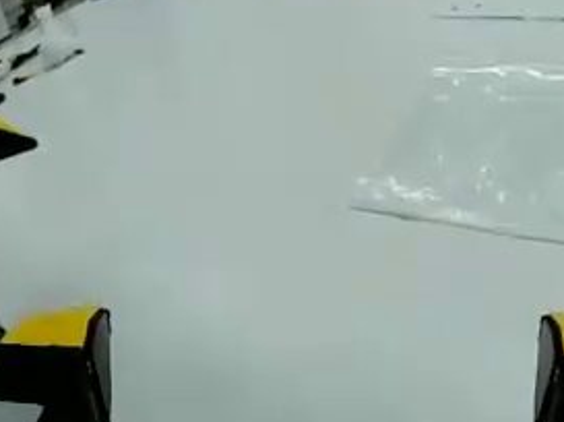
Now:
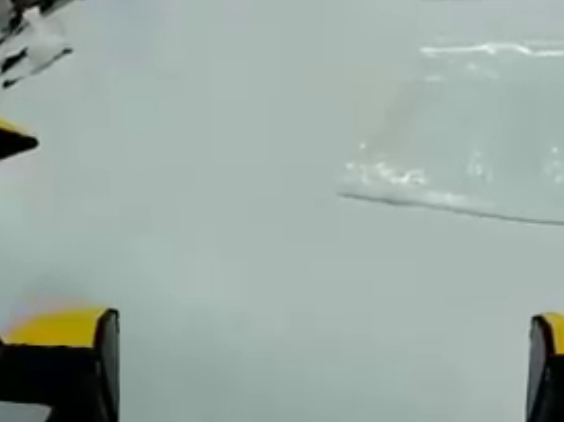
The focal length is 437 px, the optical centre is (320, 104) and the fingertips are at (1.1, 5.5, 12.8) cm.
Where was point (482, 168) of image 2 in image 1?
[492, 187]
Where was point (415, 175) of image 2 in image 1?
[426, 191]
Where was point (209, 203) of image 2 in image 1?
[219, 211]
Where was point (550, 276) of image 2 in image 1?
[556, 291]
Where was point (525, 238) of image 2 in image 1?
[532, 256]
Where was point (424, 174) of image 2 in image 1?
[435, 191]
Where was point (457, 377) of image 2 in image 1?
[463, 388]
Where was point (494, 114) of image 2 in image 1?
[504, 135]
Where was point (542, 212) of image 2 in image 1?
[550, 231]
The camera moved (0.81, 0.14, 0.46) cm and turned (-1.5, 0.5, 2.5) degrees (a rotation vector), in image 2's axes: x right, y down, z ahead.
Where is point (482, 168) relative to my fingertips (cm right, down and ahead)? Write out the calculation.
Match in image 1: (492, 187)
Lens distortion: too large to triangulate
Estimated depth ≈ 27.6 cm
Right of the camera ≈ 10.8 cm
Down from the camera ≈ 4.3 cm
Offset = (right, down, depth) - fingertips = (10.8, 4.3, 27.6) - (1.1, 5.5, 12.8) = (9.7, -1.2, 14.8) cm
If I closed now, would that point be between the fingertips? no
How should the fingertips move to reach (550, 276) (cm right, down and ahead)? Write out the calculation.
Match in image 1: (556, 291)
Lens distortion: too large to triangulate
Estimated depth ≈ 19.4 cm
Right of the camera ≈ 12.1 cm
Down from the camera ≈ 9.0 cm
Offset = (right, down, depth) - fingertips = (12.1, 9.0, 19.4) - (1.1, 5.5, 12.8) = (11.0, 3.5, 6.6) cm
If I closed now, would that point be between the fingertips? no
